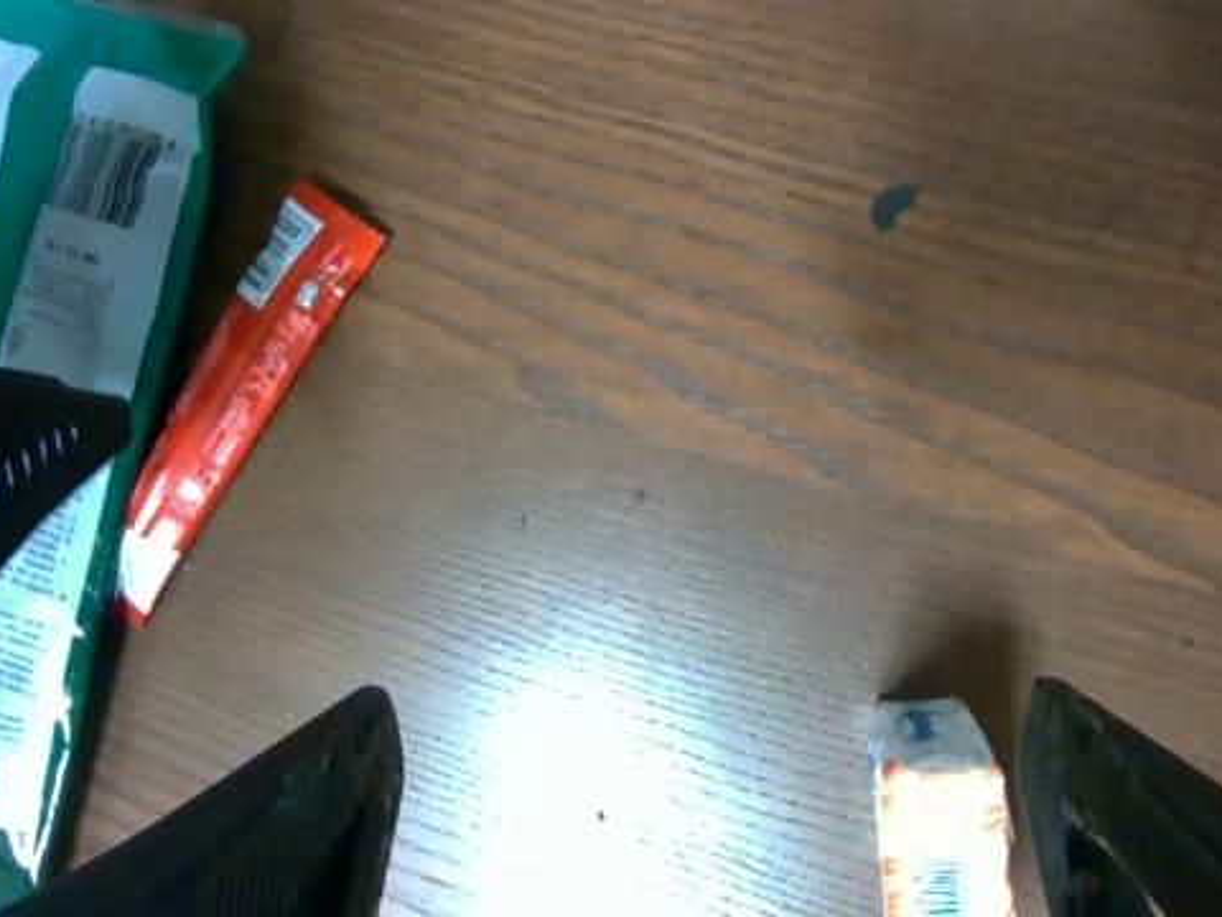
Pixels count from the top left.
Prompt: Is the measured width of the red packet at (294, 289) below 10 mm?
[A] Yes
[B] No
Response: [B] No

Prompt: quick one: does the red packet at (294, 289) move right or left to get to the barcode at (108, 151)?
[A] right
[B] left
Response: [B] left

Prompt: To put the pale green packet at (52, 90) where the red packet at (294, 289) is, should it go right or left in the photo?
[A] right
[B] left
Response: [A] right

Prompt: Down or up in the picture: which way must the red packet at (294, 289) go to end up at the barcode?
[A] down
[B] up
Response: [B] up

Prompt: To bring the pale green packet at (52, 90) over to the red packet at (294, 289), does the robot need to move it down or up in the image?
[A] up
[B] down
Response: [B] down

